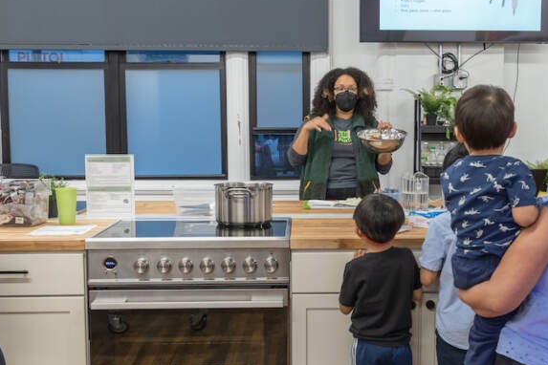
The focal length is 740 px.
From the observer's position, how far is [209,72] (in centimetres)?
533

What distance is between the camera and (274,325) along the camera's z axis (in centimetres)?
258

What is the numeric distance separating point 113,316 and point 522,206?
5.12 ft

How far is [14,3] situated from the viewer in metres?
5.11

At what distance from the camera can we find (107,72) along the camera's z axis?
209 inches

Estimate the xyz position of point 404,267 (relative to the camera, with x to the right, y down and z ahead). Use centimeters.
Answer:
(42, 27, 235)

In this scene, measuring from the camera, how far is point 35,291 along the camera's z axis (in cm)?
265

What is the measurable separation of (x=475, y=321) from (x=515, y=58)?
390cm

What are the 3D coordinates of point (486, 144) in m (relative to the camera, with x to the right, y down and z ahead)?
(0.50, -0.09, 1.71)

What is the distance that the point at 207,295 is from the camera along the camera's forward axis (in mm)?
2578

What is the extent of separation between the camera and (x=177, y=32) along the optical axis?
510 centimetres

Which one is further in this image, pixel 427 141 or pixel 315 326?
pixel 427 141

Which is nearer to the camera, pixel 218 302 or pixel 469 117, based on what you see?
pixel 469 117

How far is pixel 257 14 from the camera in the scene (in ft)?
16.6

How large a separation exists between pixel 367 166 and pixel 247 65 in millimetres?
1938

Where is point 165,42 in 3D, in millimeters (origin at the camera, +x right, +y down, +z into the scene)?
(-717, -938, 5108)

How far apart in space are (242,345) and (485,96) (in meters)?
1.33

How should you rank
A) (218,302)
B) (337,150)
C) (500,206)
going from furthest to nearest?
(337,150) > (218,302) > (500,206)

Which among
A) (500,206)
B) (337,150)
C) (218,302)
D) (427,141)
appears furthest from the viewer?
(427,141)

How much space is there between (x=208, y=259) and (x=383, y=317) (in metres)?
0.64

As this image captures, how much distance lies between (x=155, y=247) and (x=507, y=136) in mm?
1326

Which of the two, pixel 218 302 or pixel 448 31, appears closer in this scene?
pixel 218 302

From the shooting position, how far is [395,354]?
2377 millimetres
